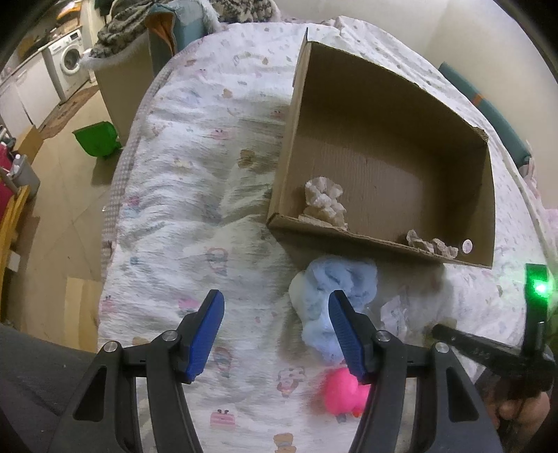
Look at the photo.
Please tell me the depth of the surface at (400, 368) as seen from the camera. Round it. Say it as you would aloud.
Five centimetres.
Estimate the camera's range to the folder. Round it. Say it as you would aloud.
Not in view.
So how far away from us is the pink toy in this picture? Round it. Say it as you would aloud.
Fourteen centimetres.
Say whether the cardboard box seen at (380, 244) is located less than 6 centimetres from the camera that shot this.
No.
